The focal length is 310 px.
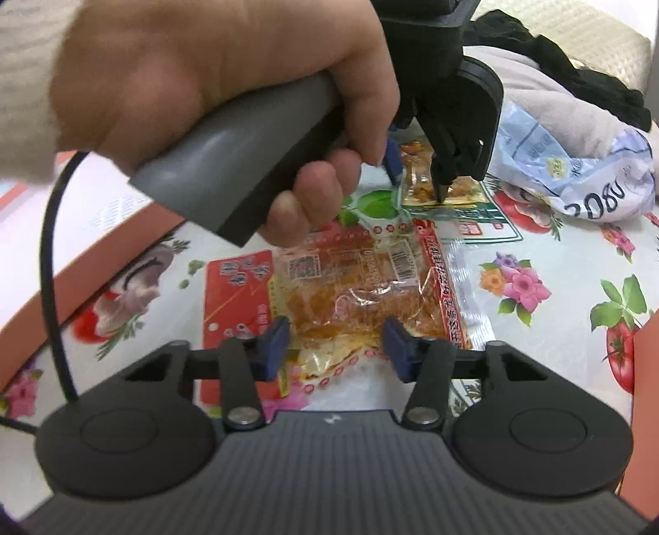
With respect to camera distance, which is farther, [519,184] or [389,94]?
[519,184]

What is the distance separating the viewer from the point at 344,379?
0.158 m

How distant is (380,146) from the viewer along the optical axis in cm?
11.5

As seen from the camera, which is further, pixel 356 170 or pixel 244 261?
pixel 244 261

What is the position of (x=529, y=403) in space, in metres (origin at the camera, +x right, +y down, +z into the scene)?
(0.044, 0.033, 0.052)

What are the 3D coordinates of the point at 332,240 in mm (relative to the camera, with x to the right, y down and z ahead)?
(-1, -11, 223)

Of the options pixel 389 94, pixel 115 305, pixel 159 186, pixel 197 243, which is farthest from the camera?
pixel 197 243

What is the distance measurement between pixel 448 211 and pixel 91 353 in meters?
0.308

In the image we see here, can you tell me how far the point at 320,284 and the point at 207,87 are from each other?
0.487 ft

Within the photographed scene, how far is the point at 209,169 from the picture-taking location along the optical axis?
0.069 meters

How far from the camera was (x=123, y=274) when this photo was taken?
8.06 inches

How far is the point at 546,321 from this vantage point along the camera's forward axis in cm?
17.8

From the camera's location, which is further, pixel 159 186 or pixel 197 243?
pixel 197 243

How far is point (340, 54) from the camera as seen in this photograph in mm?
75

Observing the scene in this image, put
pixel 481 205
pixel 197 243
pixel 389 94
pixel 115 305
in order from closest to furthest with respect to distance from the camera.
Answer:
pixel 389 94
pixel 115 305
pixel 197 243
pixel 481 205

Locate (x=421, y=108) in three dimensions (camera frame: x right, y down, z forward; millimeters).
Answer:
(53, -89, 164)

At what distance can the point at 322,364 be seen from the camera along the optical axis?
16.4cm

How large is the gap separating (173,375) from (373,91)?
0.107 m

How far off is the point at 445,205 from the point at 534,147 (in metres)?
0.186

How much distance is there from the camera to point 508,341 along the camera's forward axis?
0.171 m

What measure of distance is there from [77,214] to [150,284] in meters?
0.188

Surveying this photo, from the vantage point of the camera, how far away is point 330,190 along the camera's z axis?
4.01 inches

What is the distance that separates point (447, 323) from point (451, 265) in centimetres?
5.3
